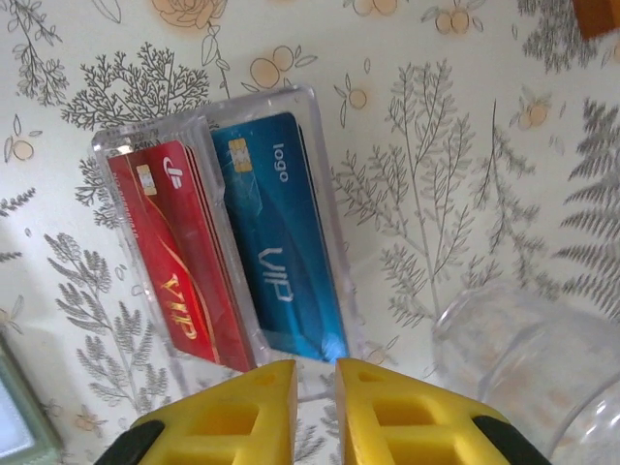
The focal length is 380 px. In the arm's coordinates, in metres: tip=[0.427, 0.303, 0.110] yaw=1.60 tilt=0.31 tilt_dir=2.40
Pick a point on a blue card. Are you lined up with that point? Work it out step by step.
Blue card: at (269, 199)
Where the gripper would land: (289, 305)
Gap right in the image ~ -0.005 m
Gap up in the image ~ 0.039 m
Image right, in the arm's axes = (cos(yaw), sin(yaw)) = (cos(1.60), sin(1.60)) = (-0.029, 1.000)
Image up, in the arm's axes = (-sin(yaw), cos(yaw)) = (-1.000, -0.029)
Move = gap right * image right + gap up * image up = -0.005 * (-0.029, 1.000) + 0.039 * (-1.000, -0.029) = (-0.039, -0.006) m
Goal = tip + move = (0.427, 0.303) + (-0.039, -0.006) = (0.388, 0.297) m
Distance to move = sqrt((-0.039)**2 + (-0.006)**2) = 0.039 m
Lined up (within 0.02 m)? 0.039 >= 0.02, so no
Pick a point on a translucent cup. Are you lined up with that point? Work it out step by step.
Translucent cup: at (537, 358)
Where the gripper would land: (289, 305)
Gap right in the image ~ 0.091 m
Gap up in the image ~ -0.023 m
Image right, in the arm's axes = (cos(yaw), sin(yaw)) = (cos(1.60), sin(1.60)) = (-0.029, 1.000)
Image up, in the arm's axes = (-sin(yaw), cos(yaw)) = (-1.000, -0.029)
Move = gap right * image right + gap up * image up = 0.091 * (-0.029, 1.000) + (-0.023) * (-1.000, -0.029) = (0.020, 0.092) m
Goal = tip + move = (0.427, 0.303) + (0.020, 0.092) = (0.447, 0.395) m
Distance to move = sqrt(0.020**2 + 0.092**2) = 0.094 m
Lined up (within 0.02 m)? 0.094 >= 0.02, so no
